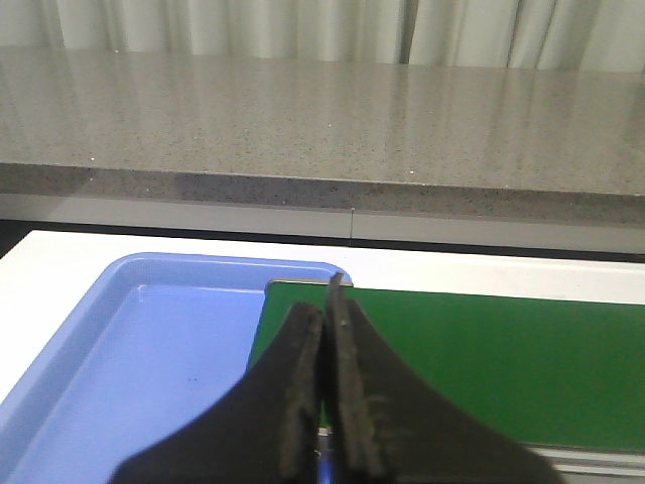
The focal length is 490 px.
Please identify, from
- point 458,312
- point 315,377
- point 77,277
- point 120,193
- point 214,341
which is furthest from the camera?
point 120,193

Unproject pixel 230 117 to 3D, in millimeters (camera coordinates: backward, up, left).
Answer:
(-761, 157, 143)

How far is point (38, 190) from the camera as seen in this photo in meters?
0.614

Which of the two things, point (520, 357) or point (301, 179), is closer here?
point (520, 357)

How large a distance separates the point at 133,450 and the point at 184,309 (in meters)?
0.161

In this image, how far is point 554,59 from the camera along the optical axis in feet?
3.410

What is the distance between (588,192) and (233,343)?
1.399ft

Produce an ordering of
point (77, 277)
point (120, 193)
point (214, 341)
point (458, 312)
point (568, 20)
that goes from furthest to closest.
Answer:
point (568, 20) > point (120, 193) > point (77, 277) > point (214, 341) > point (458, 312)

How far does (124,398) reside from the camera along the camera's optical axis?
0.415 m

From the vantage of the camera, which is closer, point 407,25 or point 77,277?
point 77,277

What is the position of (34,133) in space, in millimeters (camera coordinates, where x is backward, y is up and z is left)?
(-674, 116, 390)

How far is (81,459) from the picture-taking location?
0.367 m

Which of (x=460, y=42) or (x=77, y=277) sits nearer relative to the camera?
(x=77, y=277)

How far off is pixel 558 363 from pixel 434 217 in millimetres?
256

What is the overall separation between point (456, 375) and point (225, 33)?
0.911 metres

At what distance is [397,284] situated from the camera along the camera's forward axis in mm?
565

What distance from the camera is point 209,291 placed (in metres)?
0.539

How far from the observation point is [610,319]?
0.418 metres

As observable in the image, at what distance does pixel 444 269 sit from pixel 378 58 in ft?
2.043

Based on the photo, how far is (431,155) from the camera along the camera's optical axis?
0.652 metres

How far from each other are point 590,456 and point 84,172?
57.4 centimetres

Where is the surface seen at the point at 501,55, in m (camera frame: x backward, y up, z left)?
(-1.040, 0.342, -0.372)

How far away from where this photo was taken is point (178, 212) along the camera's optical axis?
2.042ft
